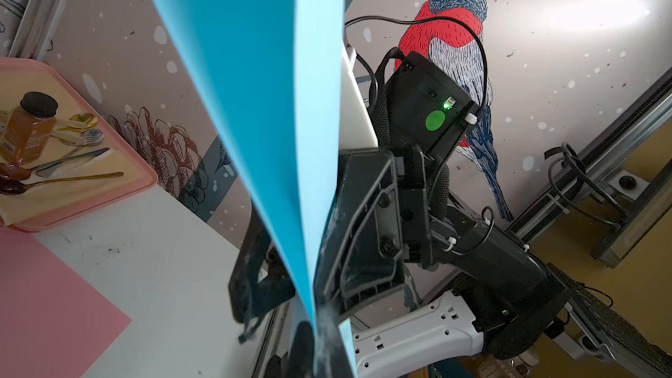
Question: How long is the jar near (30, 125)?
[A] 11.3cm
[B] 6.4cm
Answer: A

